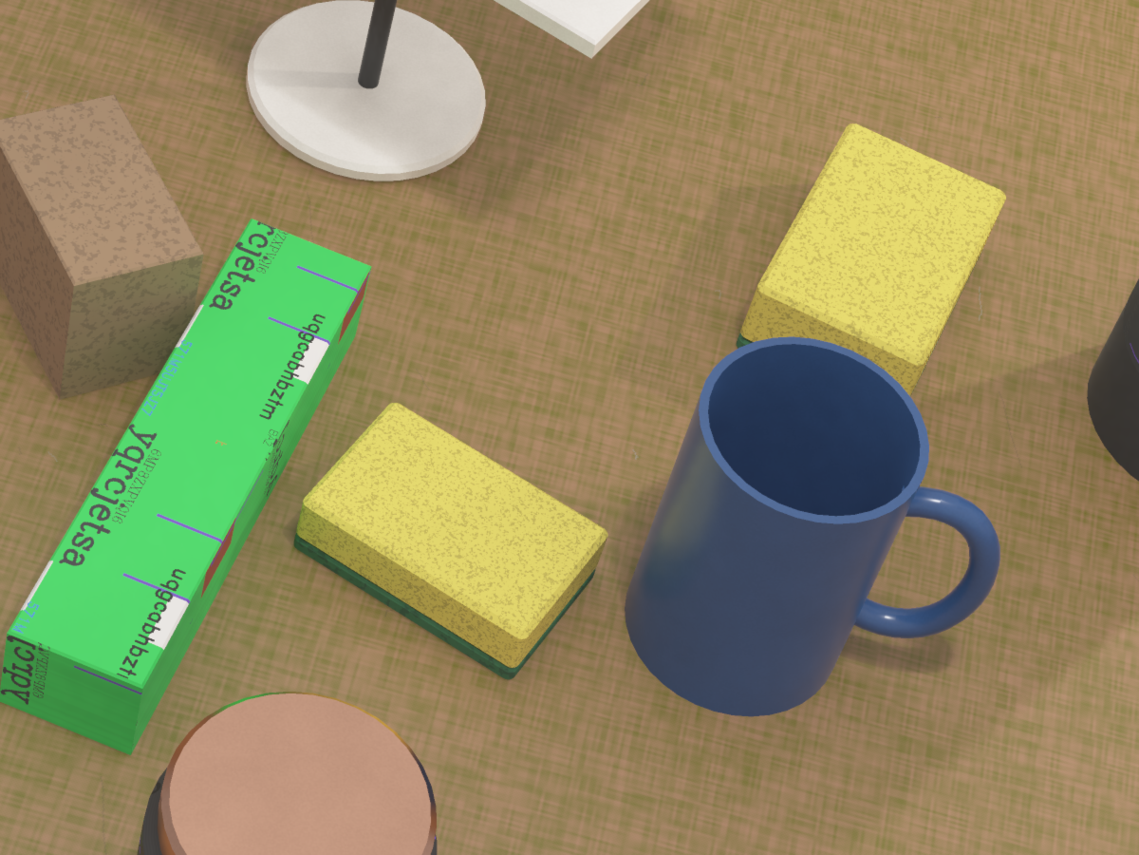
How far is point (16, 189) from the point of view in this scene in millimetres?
1053

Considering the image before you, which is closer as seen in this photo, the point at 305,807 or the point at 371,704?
the point at 305,807

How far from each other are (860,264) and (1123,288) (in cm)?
12.8

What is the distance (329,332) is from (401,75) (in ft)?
0.538

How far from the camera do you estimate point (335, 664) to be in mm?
1027

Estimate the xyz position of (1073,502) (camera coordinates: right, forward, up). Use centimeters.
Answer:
(18.1, 113.6, -2.7)

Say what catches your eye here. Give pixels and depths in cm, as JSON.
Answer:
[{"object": "mug", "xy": [774, 571], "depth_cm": 98.6}]

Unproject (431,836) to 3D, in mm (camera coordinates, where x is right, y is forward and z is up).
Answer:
(-38, 877, -113)

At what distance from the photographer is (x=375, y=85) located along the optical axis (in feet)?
3.881

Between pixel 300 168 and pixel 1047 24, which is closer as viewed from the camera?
pixel 300 168

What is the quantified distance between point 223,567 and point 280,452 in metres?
0.047

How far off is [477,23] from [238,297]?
214mm

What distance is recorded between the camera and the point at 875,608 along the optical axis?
41.27 inches

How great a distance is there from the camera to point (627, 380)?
112.9cm

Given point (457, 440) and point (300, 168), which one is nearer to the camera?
point (457, 440)

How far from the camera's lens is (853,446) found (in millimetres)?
1035

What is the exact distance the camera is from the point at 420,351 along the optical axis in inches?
44.00

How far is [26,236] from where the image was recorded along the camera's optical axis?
1.057 m
